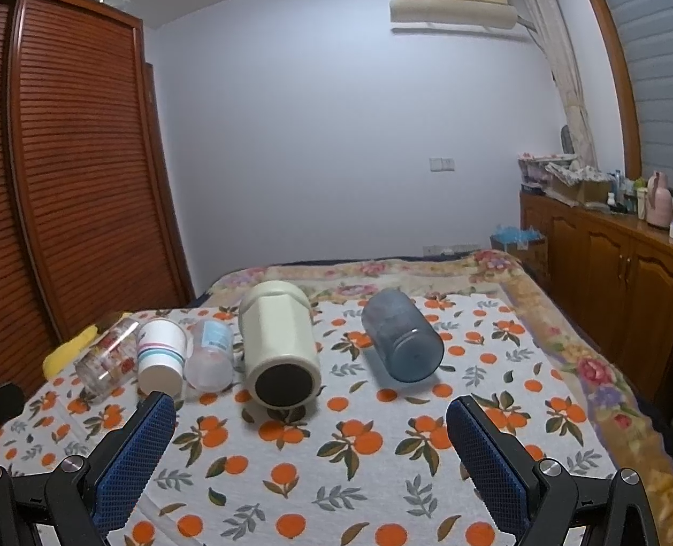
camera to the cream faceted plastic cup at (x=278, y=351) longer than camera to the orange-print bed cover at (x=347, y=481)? Yes
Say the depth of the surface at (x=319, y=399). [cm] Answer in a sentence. The surface at (x=319, y=399) appears at a camera distance of 31.2 cm.
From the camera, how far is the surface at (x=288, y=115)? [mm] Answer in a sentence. The distance from the camera to the surface at (x=288, y=115) is 2081 mm.
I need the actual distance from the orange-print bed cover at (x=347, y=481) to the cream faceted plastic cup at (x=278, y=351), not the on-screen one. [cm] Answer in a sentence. The actual distance between the orange-print bed cover at (x=347, y=481) and the cream faceted plastic cup at (x=278, y=351) is close to 12.6 cm.
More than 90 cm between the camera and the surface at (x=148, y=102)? Yes
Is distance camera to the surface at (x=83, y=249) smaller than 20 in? No
